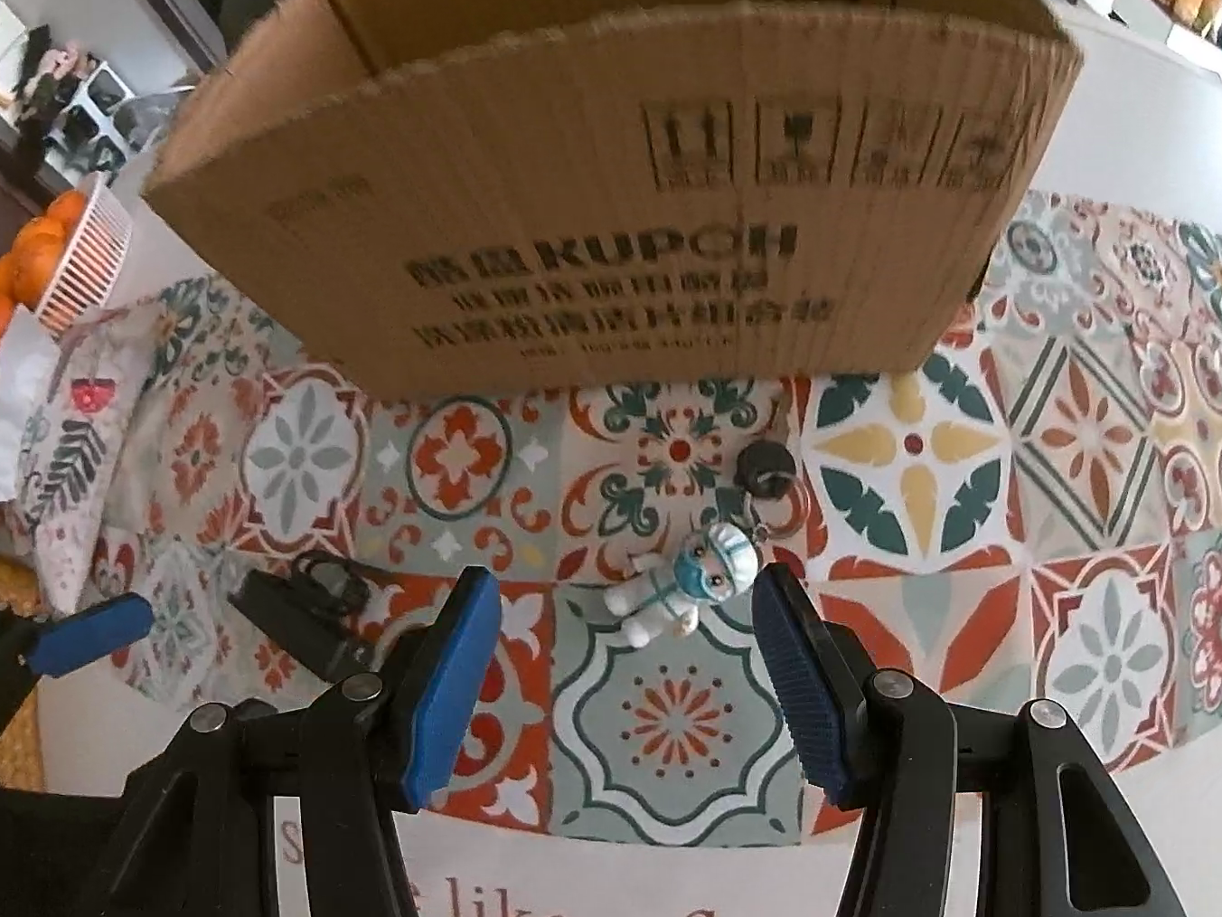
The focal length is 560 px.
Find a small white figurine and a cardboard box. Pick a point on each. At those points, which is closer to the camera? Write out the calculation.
Small white figurine: pixel (718, 563), depth ≈ 16.8 cm
Cardboard box: pixel (668, 123), depth ≈ 9.3 cm
Compare the depths: 9.3 < 16.8
Closer: cardboard box
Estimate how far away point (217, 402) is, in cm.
26.6
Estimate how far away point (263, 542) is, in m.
0.229
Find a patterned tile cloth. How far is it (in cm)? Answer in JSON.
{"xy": [1090, 511], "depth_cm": 16.9}
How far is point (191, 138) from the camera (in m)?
0.112
